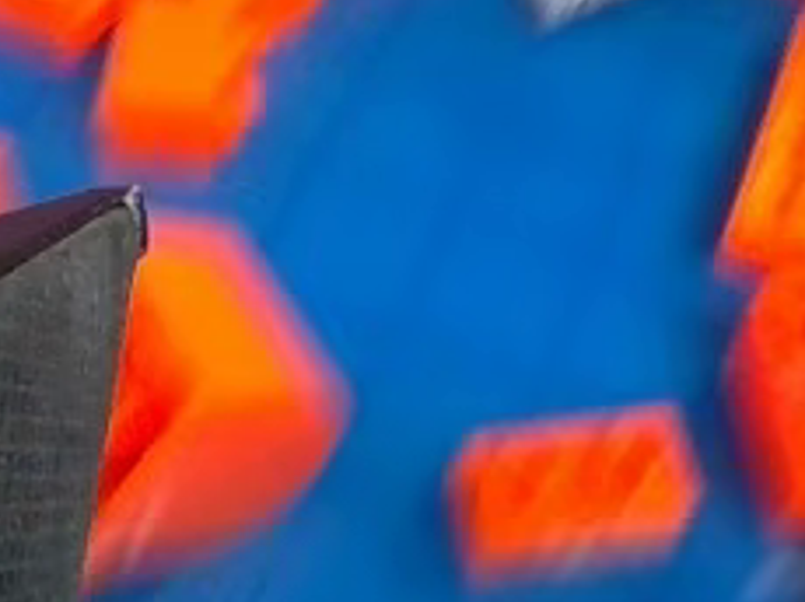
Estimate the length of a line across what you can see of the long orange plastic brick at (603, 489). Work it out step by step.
Physical span ≈ 3.5 cm
Edges: (457, 512), (699, 475)
Apparent span = sqrt((699 - 457)^2 + (512 - 475)^2) = 245 px
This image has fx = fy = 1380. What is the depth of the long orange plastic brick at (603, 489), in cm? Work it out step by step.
Depth = focal length * physical span / apparent span = 1380 * 3.5 / 245 = 19.7 cm
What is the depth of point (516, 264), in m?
0.221
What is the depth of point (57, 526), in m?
0.082
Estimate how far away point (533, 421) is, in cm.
20.3
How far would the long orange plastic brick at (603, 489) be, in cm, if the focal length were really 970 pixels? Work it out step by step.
Depth = focal length * physical span / apparent span = 970 * 3.5 / 245 = 13.9 cm
